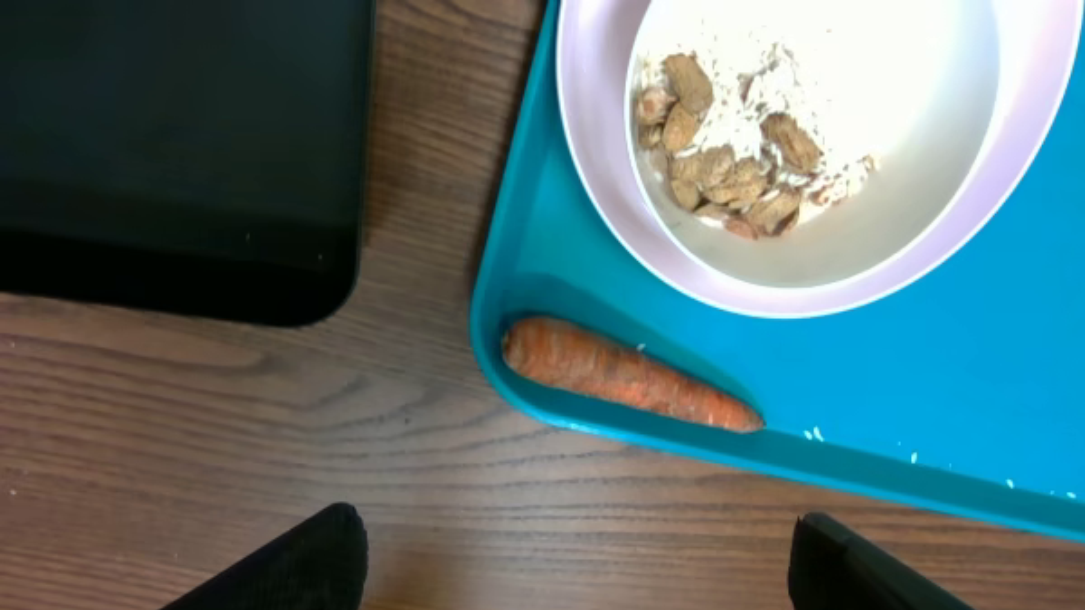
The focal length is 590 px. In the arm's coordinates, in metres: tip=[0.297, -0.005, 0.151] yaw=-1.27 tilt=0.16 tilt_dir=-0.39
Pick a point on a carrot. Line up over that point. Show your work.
Carrot: pixel (561, 355)
Spot straight below the gripper: (539, 284)
Error right in the image ≈ 0.007 m
Error up in the image ≈ -0.021 m
Image right, in the arm's axes = (cos(yaw), sin(yaw)) = (cos(-1.27), sin(-1.27)) = (0.296, -0.955)
Image up, in the arm's axes = (-sin(yaw), cos(yaw)) = (0.955, 0.296)
Move = error right * image right + error up * image up = 0.007 * (0.296, -0.955) + (-0.021) * (0.955, 0.296) = (-0.018, -0.013) m
Target = tip + move = (0.297, -0.005) + (-0.018, -0.013) = (0.279, -0.018) m
Length of the move = sqrt((-0.018)^2 + (-0.013)^2) = 0.022 m
Lined up already (within 0.02 m)? 0.022 >= 0.02, so no
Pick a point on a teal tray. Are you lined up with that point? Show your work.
Teal tray: pixel (970, 386)
Spot straight below the gripper: (539, 284)
Error right in the image ≈ 0.207 m
Error up in the image ≈ -0.054 m
Image right, in the arm's axes = (cos(yaw), sin(yaw)) = (cos(-1.27), sin(-1.27)) = (0.296, -0.955)
Image up, in the arm's axes = (-sin(yaw), cos(yaw)) = (0.955, 0.296)
Move = error right * image right + error up * image up = 0.207 * (0.296, -0.955) + (-0.054) * (0.955, 0.296) = (0.010, -0.214) m
Target = tip + move = (0.297, -0.005) + (0.010, -0.214) = (0.307, -0.219) m
Length of the move = sqrt(0.010^2 + (-0.214)^2) = 0.214 m
Lined up (within 0.02 m)? 0.214 >= 0.02, so no
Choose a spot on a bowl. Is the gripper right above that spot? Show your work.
Bowl: pixel (1031, 28)
Spot straight below the gripper: (539, 284)
Error right in the image ≈ 0.178 m
Error up in the image ≈ 0.099 m
Image right, in the arm's axes = (cos(yaw), sin(yaw)) = (cos(-1.27), sin(-1.27)) = (0.296, -0.955)
Image up, in the arm's axes = (-sin(yaw), cos(yaw)) = (0.955, 0.296)
Move = error right * image right + error up * image up = 0.178 * (0.296, -0.955) + 0.099 * (0.955, 0.296) = (0.147, -0.141) m
Target = tip + move = (0.297, -0.005) + (0.147, -0.141) = (0.444, -0.146) m
Length of the move = sqrt(0.147^2 + (-0.141)^2) = 0.204 m
Lined up (within 0.02 m)? 0.204 >= 0.02, so no
